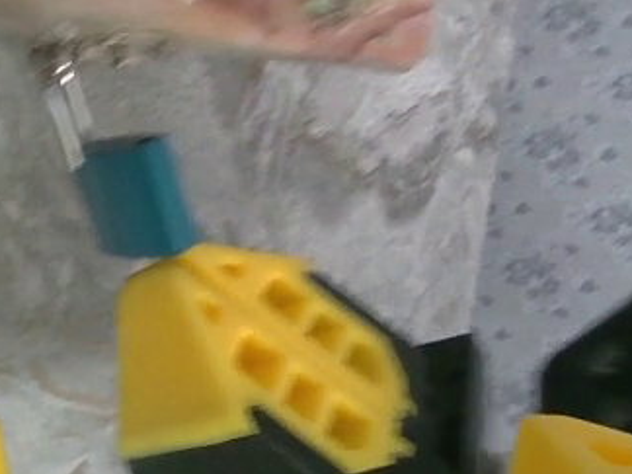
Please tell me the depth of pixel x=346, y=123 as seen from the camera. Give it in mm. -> 388
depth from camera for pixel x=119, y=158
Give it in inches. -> 5.9
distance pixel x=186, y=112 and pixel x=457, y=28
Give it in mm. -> 294
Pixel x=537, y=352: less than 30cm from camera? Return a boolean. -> false
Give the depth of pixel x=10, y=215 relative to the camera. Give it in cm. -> 20.8
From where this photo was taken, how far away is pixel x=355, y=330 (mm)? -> 182
